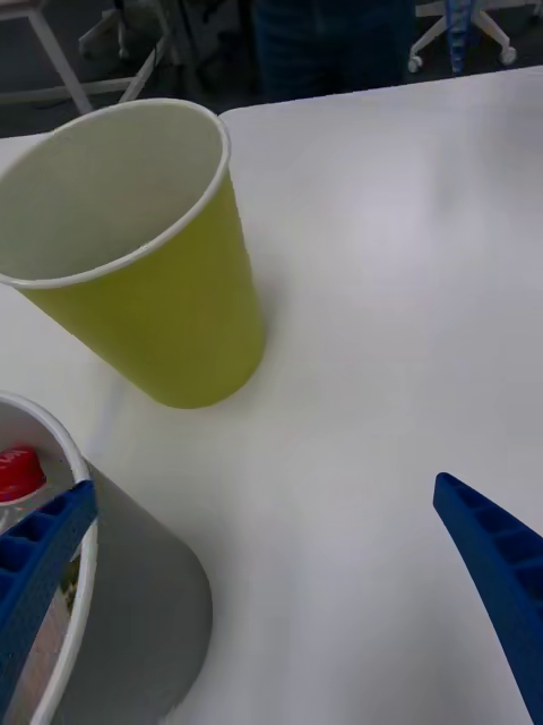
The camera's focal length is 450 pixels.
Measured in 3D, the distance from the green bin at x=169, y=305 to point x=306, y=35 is 34.8 inches.
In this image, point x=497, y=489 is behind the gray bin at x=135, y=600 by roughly 5.4 inches.
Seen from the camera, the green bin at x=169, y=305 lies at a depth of 12.7 inches.
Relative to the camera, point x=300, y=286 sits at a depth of 21.0 inches.
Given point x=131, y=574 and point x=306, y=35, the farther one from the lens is point x=306, y=35.
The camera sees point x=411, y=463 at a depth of 15.7 inches.
